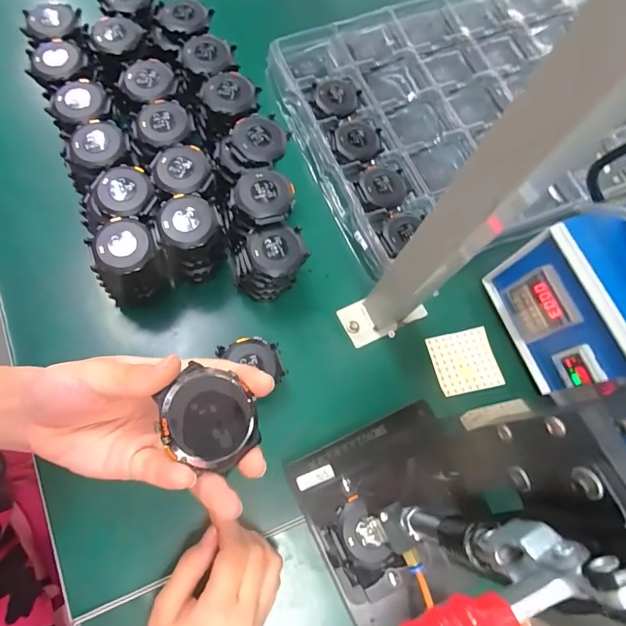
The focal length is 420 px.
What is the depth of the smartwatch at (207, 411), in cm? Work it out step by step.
Opposite edges: (164, 388), (237, 465)
Real size: about 5.2 cm
Apparent size = sqrt((237 - 164)^2 + (465 - 388)^2) = 106 px
Distance = focal length * real size / apparent size = 420 * 5.2 / 106 = 20.6 cm
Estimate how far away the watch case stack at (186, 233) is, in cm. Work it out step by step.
Opposite edges: (190, 194), (190, 281)
Real size: about 7.6 cm
Apparent size = 281 - 194 = 87 px
Distance = focal length * real size / apparent size = 420 * 7.6 / 87 = 36.7 cm
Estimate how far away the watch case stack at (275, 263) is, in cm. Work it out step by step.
Opposite edges: (272, 225), (272, 301)
Real size: about 6.7 cm
Apparent size = 301 - 225 = 76 px
Distance = focal length * real size / apparent size = 420 * 6.7 / 76 = 37.0 cm
